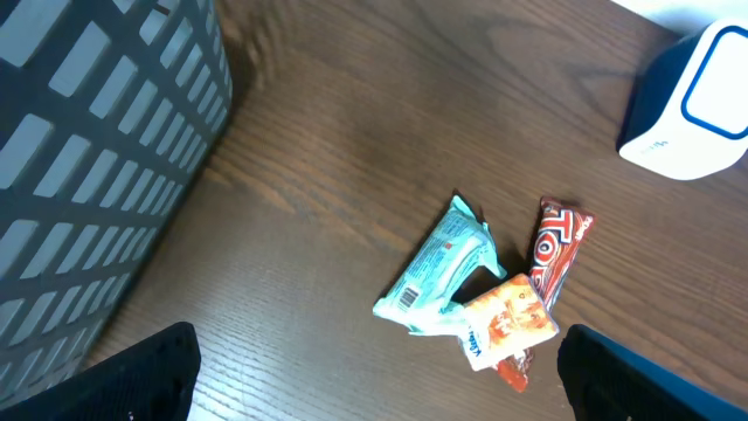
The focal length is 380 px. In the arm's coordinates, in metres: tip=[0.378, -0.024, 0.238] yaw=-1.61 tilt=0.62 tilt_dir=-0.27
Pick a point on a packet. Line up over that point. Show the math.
Packet: at (458, 249)
Where the gripper would land: (328, 288)
Error right in the image ≈ 0.104 m
Error up in the image ≈ 0.034 m
Image right, in the arm's axes = (cos(yaw), sin(yaw)) = (cos(-1.61), sin(-1.61)) = (-0.039, -0.999)
Image up, in the arm's axes = (-sin(yaw), cos(yaw)) = (0.999, -0.039)
Move = error right · image right + error up · image up = 0.104 · (-0.039, -0.999) + 0.034 · (0.999, -0.039) = (0.030, -0.105) m
Target = tip + move = (0.378, -0.024) + (0.030, -0.105) = (0.408, -0.129) m
Distance to move = √(0.030² + (-0.105)²) = 0.109 m
Lined up to begin with (within 0.02 m)? 0.109 ≥ 0.02, so no
